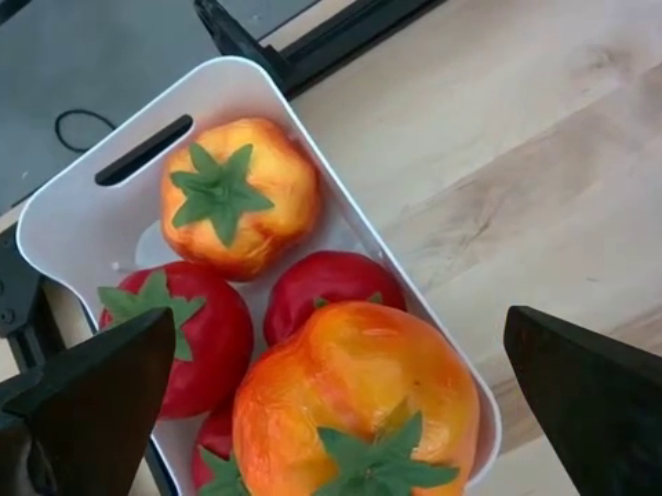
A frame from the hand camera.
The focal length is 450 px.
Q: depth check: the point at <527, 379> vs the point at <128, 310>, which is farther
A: the point at <128, 310>
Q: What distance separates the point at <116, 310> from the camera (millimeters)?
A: 178 mm
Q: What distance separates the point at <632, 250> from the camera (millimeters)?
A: 230 mm
